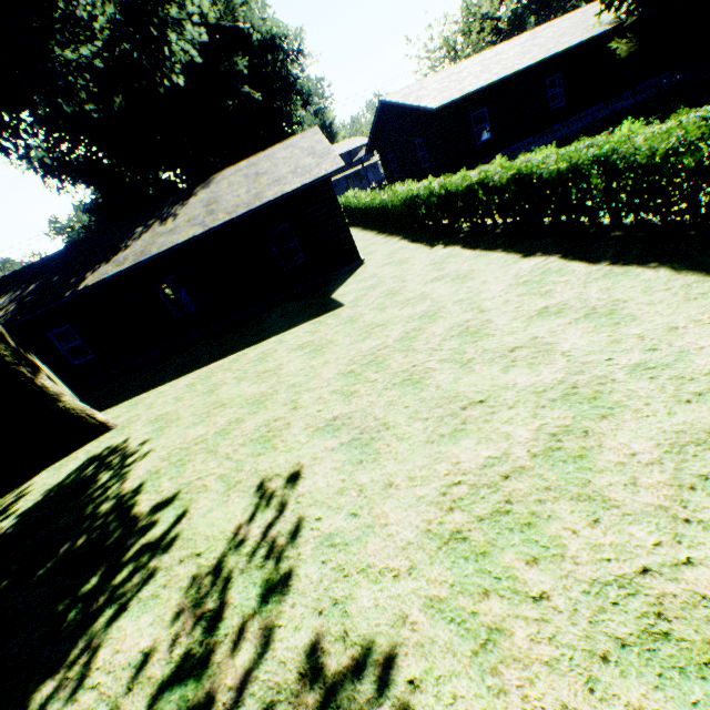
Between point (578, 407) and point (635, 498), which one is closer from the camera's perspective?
point (635, 498)

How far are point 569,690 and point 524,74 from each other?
26.4m

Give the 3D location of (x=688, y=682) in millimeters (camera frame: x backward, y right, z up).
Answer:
(-1984, 1863, -1832)

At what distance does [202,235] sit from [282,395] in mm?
8385

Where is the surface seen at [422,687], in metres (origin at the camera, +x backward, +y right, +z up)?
(-2.42, 0.46, -2.27)

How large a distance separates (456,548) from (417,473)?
1.00 meters

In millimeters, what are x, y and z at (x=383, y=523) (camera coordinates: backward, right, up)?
(-3664, 292, -1735)

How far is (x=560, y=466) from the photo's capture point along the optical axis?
342 centimetres

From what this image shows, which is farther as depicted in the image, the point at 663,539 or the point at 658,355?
the point at 658,355

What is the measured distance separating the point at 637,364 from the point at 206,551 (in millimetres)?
5575

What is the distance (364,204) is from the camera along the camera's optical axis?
2430 cm

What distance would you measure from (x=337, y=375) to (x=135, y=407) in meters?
7.05

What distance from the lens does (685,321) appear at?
4430 mm

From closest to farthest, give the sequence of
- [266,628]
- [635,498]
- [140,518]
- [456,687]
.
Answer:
[456,687] < [635,498] < [266,628] < [140,518]

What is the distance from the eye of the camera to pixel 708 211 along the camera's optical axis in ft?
19.1

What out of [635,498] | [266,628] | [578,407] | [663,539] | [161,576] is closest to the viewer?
[663,539]

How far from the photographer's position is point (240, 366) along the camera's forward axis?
32.1 ft

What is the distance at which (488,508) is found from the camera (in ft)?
11.0

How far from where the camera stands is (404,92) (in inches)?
874

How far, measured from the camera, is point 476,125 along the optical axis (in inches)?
1174

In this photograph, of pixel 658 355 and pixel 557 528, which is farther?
pixel 658 355

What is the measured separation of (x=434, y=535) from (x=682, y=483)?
2065mm

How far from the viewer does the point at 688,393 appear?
3.54 meters
